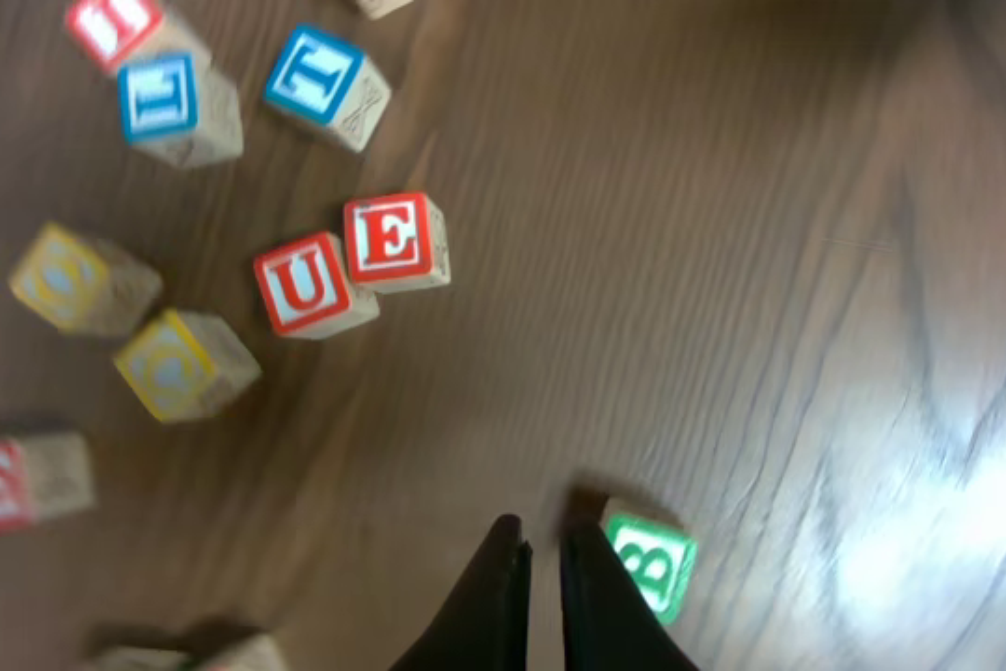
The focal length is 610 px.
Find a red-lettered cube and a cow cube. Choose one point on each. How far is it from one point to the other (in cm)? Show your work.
Red-lettered cube: at (127, 30), depth ≈ 22.7 cm
Cow cube: at (189, 366), depth ≈ 21.6 cm
Offset in the image plane ≈ 13.0 cm
Depth offset = 22.7 − 21.6 = 1.1 cm
Distance = √(offset in the image plane² + depth offset²) = √(13.0² + 1.1²) = 13.0 cm
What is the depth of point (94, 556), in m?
0.247
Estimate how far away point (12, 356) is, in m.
0.256
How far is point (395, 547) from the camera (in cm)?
23.7
